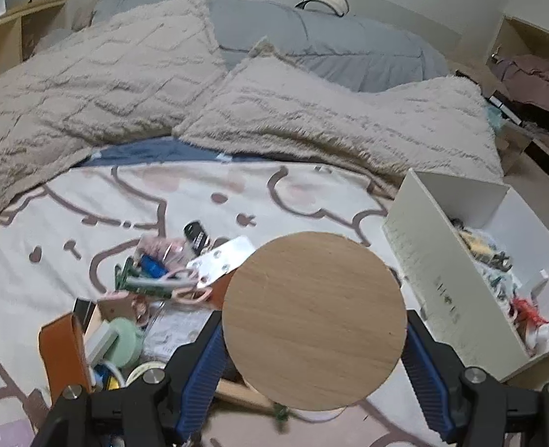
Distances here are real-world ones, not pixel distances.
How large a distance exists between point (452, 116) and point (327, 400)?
674mm

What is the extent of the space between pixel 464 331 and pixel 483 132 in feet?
1.586

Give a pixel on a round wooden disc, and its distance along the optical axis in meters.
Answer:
(315, 323), 0.098 meters

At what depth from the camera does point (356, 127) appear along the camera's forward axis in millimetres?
545

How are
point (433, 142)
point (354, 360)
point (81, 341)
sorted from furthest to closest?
point (433, 142) > point (81, 341) > point (354, 360)

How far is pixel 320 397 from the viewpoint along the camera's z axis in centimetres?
9.3

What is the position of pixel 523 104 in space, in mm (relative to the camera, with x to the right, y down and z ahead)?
(1148, -594, 986)

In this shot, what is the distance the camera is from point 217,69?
664 millimetres

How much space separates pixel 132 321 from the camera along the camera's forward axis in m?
0.267

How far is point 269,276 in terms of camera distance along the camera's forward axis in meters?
0.104

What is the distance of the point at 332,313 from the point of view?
0.097 meters

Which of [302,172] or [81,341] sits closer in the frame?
[81,341]

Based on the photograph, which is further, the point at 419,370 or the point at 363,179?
the point at 363,179

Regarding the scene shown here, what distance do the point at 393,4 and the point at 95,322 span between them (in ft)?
4.566

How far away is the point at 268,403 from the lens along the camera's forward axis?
236mm

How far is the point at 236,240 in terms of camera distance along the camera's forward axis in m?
0.374

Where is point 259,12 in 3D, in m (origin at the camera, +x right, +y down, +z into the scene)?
(-0.063, -0.613, 0.724)

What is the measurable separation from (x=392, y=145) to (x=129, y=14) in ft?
2.225
